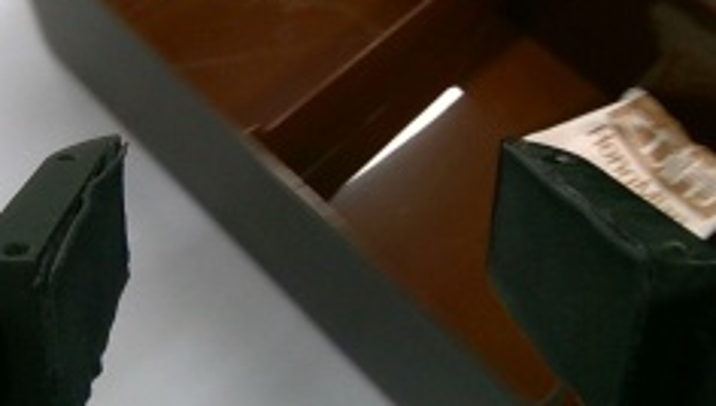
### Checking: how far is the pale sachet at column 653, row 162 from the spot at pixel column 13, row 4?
21.0 cm

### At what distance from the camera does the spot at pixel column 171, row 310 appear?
17.6 cm

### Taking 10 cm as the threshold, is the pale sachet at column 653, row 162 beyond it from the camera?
yes

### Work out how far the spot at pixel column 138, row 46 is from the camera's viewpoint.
13.9 cm

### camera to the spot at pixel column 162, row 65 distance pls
13.6 cm

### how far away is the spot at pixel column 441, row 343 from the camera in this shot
12.6 cm

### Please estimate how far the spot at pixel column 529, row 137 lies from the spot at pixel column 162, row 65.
11.7 cm

